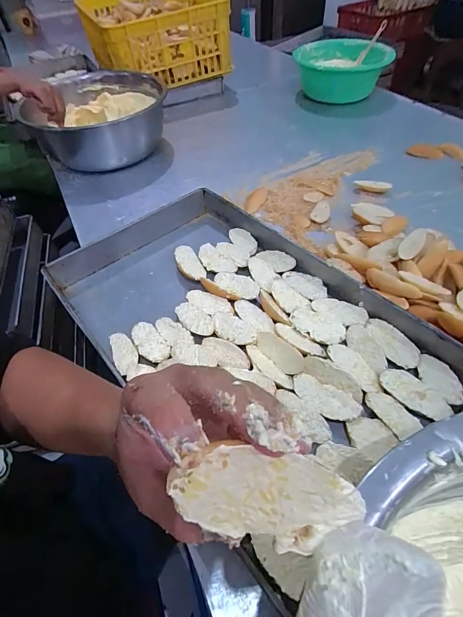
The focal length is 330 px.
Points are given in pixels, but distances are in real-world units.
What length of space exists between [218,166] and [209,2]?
54.8cm

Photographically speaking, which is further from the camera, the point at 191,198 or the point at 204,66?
the point at 204,66

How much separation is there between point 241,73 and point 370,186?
84.1cm

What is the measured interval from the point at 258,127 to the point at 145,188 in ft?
1.44

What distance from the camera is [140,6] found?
127.0 centimetres

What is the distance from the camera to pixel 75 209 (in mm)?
784

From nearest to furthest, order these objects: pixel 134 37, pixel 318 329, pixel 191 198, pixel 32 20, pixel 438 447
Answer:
1. pixel 438 447
2. pixel 318 329
3. pixel 191 198
4. pixel 134 37
5. pixel 32 20

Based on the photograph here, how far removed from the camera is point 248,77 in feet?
4.07

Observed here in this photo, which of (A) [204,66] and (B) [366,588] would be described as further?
(A) [204,66]

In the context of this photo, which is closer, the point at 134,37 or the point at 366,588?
the point at 366,588

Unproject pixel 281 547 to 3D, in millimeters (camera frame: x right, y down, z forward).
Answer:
(22, 105, 143)

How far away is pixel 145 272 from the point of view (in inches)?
24.91

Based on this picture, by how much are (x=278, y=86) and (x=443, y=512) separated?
1284 mm

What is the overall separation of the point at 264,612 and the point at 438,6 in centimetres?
241.1

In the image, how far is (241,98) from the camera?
1117mm

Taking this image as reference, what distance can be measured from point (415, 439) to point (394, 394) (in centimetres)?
17.1

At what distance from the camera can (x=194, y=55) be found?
1.05 m

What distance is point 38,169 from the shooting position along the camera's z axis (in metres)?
1.08

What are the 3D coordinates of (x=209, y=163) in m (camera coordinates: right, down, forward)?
(-0.059, -0.388, 0.872)

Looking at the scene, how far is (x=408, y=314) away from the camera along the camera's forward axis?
1.524 ft

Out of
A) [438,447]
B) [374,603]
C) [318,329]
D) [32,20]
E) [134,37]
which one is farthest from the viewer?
[32,20]

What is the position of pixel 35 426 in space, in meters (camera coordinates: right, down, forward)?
(-0.161, 0.096, 0.267)

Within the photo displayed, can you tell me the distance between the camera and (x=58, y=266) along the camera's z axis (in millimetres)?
579
